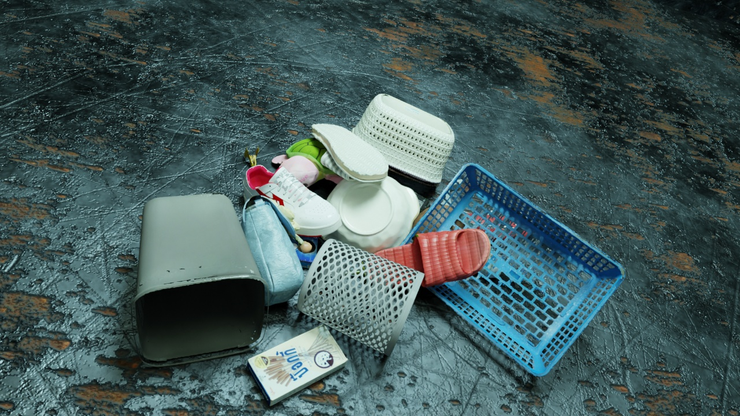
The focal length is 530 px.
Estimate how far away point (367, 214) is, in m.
1.06
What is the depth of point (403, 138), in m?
1.19
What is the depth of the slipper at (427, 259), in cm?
101.4
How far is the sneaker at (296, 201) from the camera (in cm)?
105.3
